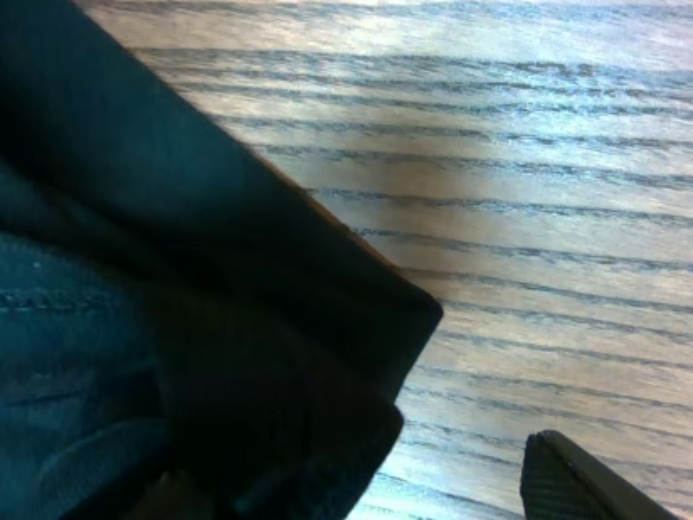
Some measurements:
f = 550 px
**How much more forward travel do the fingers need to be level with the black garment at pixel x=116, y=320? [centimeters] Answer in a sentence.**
Depth-wise, along the approach, the black garment at pixel x=116, y=320 lies in front of the fingers by 3.9 cm.

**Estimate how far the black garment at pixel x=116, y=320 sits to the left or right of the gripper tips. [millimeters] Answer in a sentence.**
Lining my fingers up with the black garment at pixel x=116, y=320 takes a sideways move of 60 mm to the left.

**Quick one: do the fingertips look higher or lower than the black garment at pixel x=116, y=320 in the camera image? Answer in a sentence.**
In the camera image, the fingertips appear lower than the black garment at pixel x=116, y=320.

